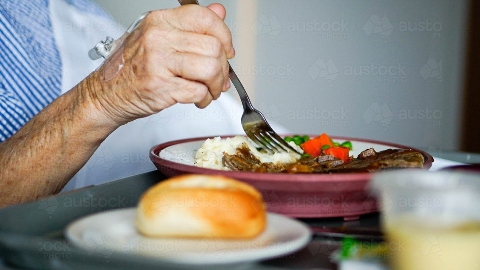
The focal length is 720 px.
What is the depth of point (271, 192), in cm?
55.1
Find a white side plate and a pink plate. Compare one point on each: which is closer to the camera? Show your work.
White side plate: at (184, 250), depth ≈ 45.0 cm
Pink plate: at (290, 185), depth ≈ 53.8 cm
Depths: 45.0 < 53.8
Closer: white side plate
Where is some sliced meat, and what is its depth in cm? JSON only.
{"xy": [327, 162], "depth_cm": 64.0}
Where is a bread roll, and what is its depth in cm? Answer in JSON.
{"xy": [200, 208], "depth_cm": 46.5}
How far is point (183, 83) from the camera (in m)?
0.669
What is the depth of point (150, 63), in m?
0.665
